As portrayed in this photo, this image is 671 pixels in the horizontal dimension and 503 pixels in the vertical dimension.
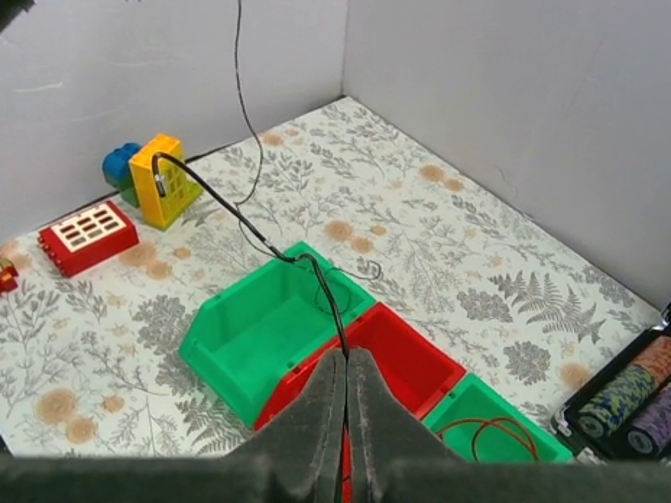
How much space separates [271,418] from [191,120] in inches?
21.03

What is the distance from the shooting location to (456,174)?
899mm

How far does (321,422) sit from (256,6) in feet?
2.766

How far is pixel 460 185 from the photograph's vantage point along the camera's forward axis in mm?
880

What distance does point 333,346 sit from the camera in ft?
1.842

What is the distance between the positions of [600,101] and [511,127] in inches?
5.42

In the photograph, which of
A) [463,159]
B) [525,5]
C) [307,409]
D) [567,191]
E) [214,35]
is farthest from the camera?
[463,159]

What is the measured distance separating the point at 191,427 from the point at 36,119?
44.5 cm

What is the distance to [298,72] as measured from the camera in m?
0.963

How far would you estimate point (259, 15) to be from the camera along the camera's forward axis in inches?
33.41

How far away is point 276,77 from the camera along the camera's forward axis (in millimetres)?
942

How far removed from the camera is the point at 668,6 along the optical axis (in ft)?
1.898

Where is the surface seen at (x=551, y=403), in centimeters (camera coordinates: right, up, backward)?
(24.4, -17.2, -62.3)

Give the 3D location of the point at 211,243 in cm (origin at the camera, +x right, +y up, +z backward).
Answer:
(-16.2, 1.0, -75.6)

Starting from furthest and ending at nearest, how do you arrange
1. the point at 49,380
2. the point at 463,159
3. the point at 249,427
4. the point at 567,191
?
the point at 463,159
the point at 567,191
the point at 49,380
the point at 249,427

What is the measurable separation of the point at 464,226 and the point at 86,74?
1.782ft

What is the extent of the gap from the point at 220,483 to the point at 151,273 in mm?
717

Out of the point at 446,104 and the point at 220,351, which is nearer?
the point at 220,351

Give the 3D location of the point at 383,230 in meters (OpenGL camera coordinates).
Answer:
(0.068, 0.028, -0.798)

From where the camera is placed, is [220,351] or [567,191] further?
[567,191]

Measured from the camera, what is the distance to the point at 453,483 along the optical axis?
0.032 meters

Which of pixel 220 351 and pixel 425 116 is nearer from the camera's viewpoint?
pixel 220 351

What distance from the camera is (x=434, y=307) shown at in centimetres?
70.8
